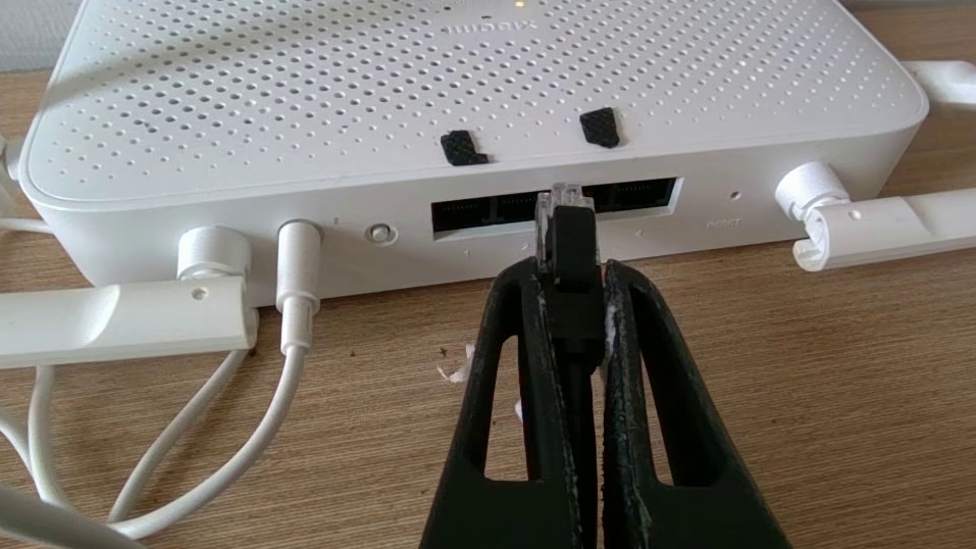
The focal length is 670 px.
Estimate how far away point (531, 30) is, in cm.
16.4
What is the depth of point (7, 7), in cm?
19.3
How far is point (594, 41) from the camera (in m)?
0.162
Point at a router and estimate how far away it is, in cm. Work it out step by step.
Position in the image: (473, 66)
Edge pixels: (36, 115), (925, 115)
Apparent size = 925 − 36 = 889 px
True size ≈ 19.6 cm
Distance = focal length × true size / apparent size = 670 × 19.6 / 889 = 14.8 cm
